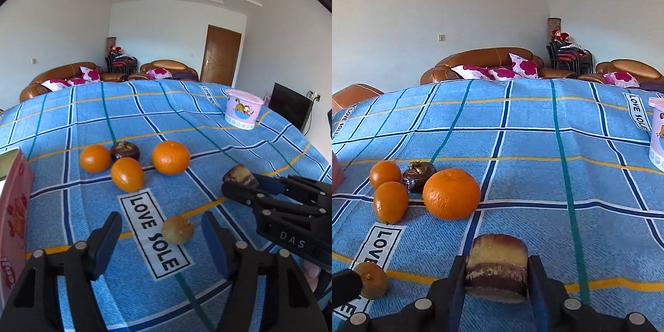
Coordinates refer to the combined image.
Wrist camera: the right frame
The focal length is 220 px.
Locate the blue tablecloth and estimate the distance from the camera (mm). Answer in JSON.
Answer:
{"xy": [600, 209], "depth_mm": 170}

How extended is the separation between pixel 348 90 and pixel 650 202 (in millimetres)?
1529

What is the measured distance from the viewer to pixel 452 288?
8.0 cm

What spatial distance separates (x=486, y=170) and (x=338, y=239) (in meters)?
0.169

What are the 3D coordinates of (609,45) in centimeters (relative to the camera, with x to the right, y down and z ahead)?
(195.5, -225.4, 316.2)

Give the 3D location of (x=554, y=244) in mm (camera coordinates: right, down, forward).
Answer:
(40, 53, 141)

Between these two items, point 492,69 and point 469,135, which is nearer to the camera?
point 469,135

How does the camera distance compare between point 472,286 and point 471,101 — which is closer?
point 472,286

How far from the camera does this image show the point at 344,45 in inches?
63.38

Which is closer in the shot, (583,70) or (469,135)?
(469,135)

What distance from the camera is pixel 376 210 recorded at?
0.171 meters

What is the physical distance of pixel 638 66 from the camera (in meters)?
2.750

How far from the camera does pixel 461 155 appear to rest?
270mm

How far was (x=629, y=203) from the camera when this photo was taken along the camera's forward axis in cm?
17.7

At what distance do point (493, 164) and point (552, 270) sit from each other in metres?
0.144

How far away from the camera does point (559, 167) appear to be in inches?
9.03

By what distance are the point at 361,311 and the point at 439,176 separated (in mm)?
120

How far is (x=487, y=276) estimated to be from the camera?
0.295 feet
